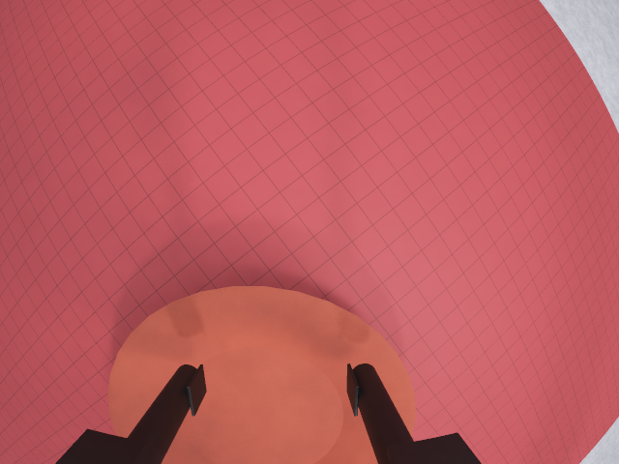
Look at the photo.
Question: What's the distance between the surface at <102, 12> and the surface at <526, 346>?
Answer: Roughly 35.1 centimeters in a straight line.

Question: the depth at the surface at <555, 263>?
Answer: 17.1 centimeters from the camera.

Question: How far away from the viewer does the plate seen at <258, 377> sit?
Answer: Roughly 15.2 centimeters.

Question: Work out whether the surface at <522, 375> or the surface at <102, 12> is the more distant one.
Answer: Probably the surface at <522, 375>.

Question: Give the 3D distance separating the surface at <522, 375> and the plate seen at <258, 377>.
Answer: About 17.5 centimeters, straight-line.

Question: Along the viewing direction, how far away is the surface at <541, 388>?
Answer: Looks like 17.5 centimeters.

